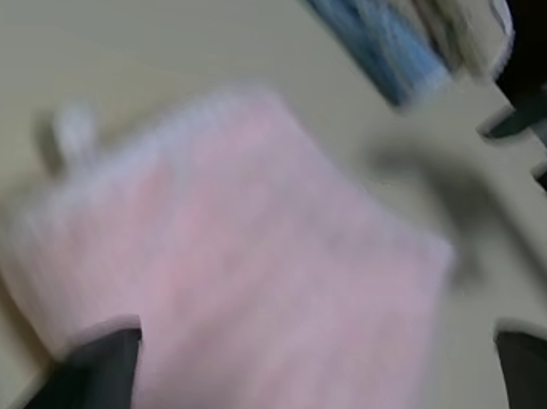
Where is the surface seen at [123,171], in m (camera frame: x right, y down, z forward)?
(-0.051, -0.011, 0.216)

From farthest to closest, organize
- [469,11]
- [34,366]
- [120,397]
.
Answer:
[469,11] > [34,366] > [120,397]

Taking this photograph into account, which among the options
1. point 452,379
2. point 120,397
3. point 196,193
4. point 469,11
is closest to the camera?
point 120,397

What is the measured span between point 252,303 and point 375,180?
20.3cm

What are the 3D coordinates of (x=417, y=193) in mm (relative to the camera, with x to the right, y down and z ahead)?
(100, -7, 449)

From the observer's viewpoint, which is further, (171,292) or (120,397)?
(171,292)

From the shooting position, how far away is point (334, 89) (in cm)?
44.1

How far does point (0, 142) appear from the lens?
0.212 metres

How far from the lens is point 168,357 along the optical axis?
0.196m

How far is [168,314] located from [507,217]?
1.445ft

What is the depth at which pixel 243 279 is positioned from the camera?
23.1cm

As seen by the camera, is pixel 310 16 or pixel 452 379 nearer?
pixel 452 379

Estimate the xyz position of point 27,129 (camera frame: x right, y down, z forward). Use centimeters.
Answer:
(-8.6, -2.6, 22.4)

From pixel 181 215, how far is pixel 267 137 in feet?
0.233

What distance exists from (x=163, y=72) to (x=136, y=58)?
15 mm

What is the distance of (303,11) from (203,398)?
350 mm

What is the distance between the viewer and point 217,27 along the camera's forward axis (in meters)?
0.365

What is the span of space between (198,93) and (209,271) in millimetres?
121

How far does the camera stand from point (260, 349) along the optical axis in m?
0.219

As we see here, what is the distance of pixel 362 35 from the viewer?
488mm

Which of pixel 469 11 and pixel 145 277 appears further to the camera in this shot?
pixel 469 11

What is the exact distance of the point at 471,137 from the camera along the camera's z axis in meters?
0.614

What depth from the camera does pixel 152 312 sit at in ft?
0.650
